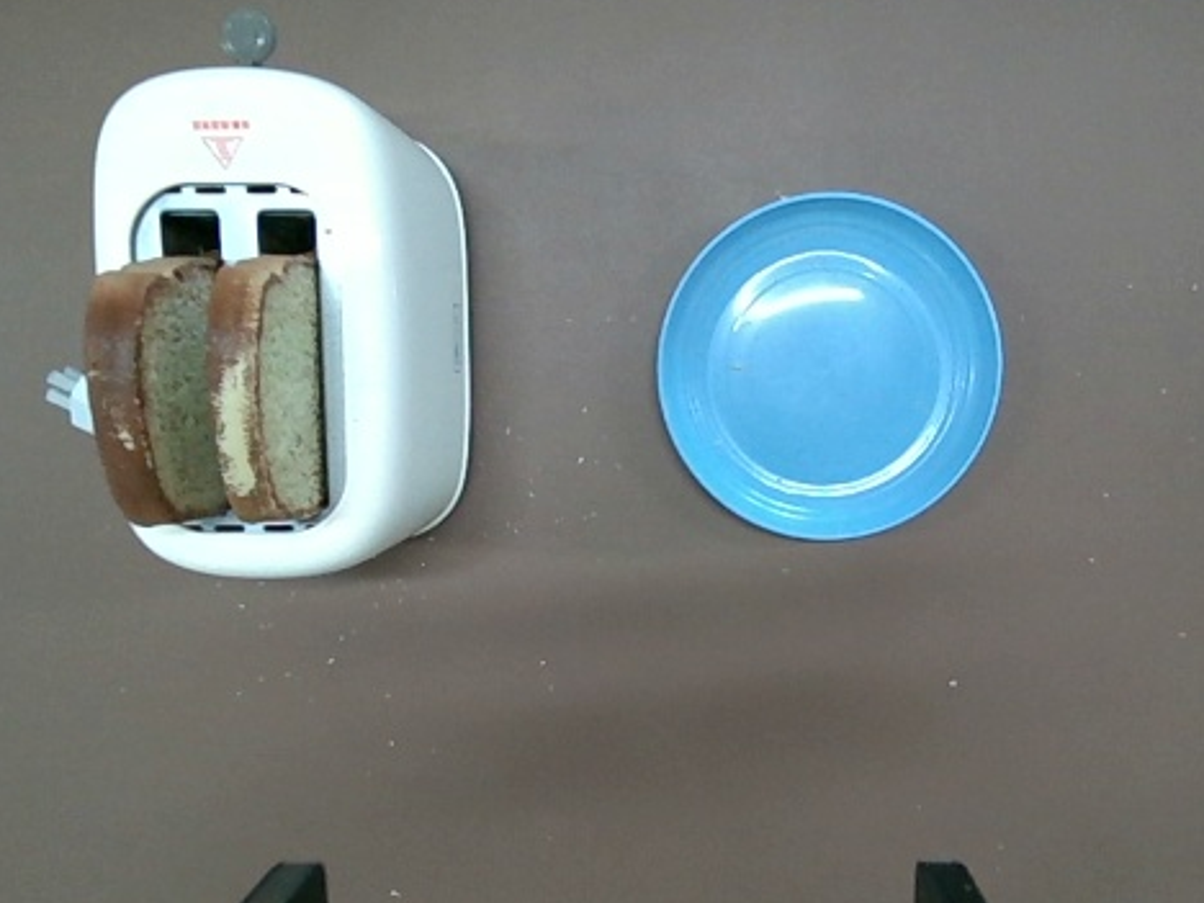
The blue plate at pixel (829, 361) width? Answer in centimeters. My estimate is 19.7 cm.
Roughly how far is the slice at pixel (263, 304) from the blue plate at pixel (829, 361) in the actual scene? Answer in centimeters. Close to 32.7 cm.
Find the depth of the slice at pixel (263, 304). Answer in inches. Looks like 14.6 in.
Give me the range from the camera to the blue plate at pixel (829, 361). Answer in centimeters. 59.0 cm or so.
